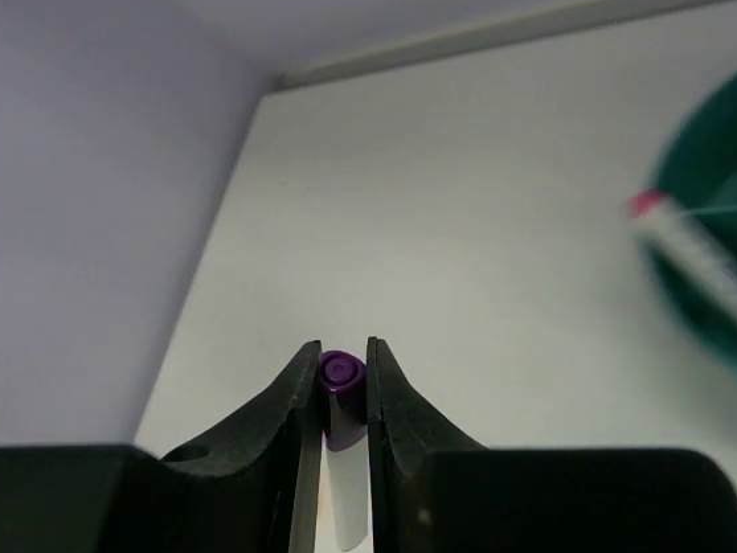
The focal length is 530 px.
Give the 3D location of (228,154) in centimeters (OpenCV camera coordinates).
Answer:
(-19.0, -16.6, 70.9)

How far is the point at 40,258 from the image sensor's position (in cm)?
58.2

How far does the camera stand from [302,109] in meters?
0.647

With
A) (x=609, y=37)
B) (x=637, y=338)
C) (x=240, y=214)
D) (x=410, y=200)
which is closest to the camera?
(x=637, y=338)

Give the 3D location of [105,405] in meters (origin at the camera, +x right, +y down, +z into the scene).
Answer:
(-0.333, 0.163, 0.653)

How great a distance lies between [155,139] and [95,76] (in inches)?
3.62

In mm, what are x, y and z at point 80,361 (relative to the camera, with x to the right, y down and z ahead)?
(-350, 104, 626)

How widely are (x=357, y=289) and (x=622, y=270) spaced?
0.225 meters

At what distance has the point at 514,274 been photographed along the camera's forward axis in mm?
364

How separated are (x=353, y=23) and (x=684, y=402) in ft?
1.538

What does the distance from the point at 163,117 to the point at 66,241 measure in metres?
0.190

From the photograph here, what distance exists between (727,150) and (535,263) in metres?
0.145

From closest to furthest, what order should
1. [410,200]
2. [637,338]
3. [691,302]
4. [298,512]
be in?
[298,512], [691,302], [637,338], [410,200]

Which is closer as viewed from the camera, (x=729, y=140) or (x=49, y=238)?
(x=729, y=140)

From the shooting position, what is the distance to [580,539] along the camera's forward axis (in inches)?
1.18

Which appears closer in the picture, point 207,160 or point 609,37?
point 609,37

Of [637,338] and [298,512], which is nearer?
[298,512]

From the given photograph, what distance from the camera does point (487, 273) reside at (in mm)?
380

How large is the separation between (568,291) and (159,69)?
1.813 feet

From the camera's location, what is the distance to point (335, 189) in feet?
1.783

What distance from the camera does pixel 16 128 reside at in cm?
54.9

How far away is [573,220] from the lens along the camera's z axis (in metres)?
0.347

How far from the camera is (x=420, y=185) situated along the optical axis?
458mm
